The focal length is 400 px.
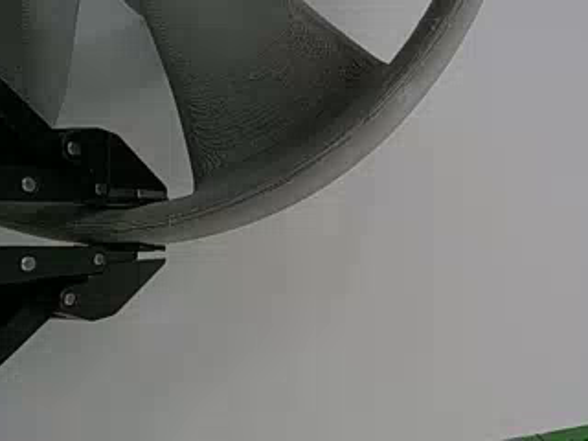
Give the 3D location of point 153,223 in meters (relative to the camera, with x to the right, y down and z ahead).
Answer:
(-0.043, 0.001, 0.127)

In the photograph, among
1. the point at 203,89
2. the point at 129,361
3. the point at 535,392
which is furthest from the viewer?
the point at 129,361

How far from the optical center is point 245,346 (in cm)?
24.5

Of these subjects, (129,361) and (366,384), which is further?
(129,361)

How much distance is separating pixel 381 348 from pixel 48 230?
18.0cm

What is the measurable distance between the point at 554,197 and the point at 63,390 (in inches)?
12.84

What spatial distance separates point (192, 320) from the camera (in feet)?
0.823

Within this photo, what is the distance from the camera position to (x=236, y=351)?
0.246 metres

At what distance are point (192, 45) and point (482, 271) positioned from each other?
19.4cm

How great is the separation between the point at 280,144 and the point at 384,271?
0.126 m

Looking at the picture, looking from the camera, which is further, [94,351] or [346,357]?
[94,351]

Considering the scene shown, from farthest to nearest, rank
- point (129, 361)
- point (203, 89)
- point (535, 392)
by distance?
point (129, 361) → point (535, 392) → point (203, 89)

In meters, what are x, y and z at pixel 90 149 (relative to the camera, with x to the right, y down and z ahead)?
(-0.061, -0.021, 0.125)

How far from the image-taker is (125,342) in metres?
0.256

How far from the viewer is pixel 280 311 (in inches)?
9.58

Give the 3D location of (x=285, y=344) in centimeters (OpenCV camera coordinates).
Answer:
(-0.5, 7.5, 24.2)

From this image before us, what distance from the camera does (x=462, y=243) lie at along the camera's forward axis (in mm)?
230

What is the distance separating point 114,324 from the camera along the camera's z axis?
0.845ft

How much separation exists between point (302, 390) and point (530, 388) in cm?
13.5

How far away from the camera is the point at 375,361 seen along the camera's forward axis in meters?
0.233

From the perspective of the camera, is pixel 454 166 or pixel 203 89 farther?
pixel 454 166

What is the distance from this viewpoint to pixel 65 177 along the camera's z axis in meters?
0.120

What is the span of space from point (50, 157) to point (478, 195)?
8.38 inches
